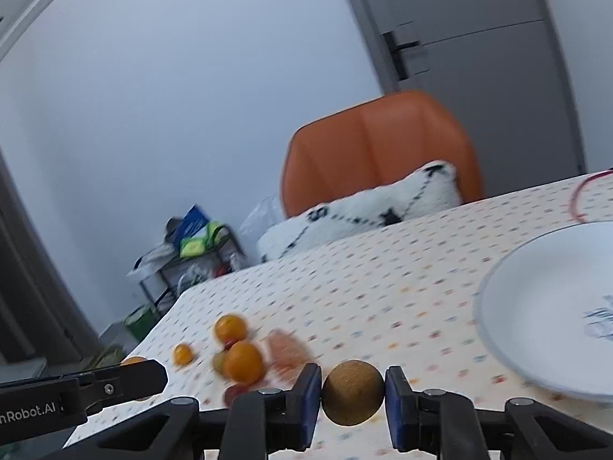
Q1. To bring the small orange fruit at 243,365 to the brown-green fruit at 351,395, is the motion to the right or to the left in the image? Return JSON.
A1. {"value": "right"}

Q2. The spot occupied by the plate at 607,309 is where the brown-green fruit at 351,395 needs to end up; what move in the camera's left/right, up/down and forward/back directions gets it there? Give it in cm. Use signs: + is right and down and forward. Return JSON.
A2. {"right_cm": 19.9, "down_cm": -1.2, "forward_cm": 15.0}

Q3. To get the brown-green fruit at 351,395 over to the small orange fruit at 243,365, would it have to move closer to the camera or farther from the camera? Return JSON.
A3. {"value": "farther"}

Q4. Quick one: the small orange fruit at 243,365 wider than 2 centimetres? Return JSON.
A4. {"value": true}

